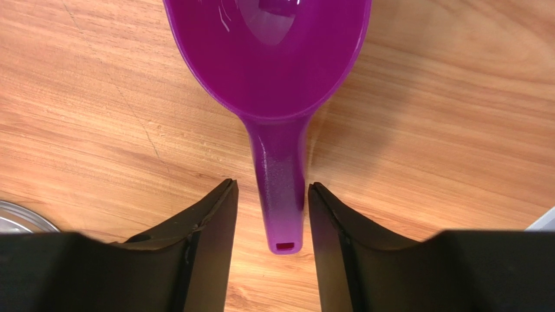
How far away from the viewer does the lid at (22, 221) sit (centimeters)? Answer in a sentence. Answer: I'd say 21.7 cm.
State whether the lid at (22, 221) appears left or right of the gripper. Tell me briefly. Answer: My answer: left.
